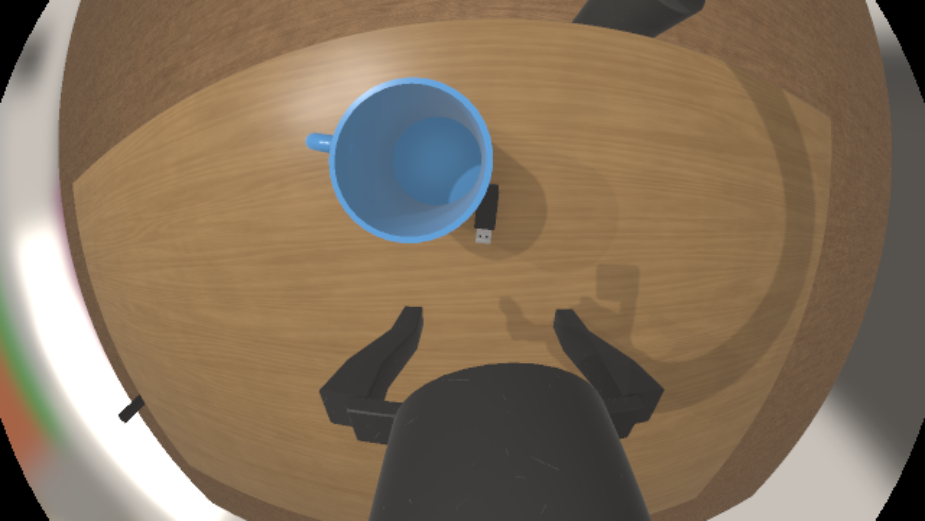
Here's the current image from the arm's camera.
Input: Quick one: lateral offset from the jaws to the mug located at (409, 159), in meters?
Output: Close to 0.057 meters to the left.
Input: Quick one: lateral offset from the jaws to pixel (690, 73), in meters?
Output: Close to 0.197 meters to the right.
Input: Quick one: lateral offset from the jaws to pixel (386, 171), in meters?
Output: Close to 0.071 meters to the left.
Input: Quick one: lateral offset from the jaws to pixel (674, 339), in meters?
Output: Close to 0.221 meters to the right.
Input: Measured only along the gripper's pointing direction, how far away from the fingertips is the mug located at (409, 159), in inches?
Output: 4.7 inches or so.
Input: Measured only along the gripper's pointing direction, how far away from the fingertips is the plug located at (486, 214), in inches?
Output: Approx. 4.4 inches.
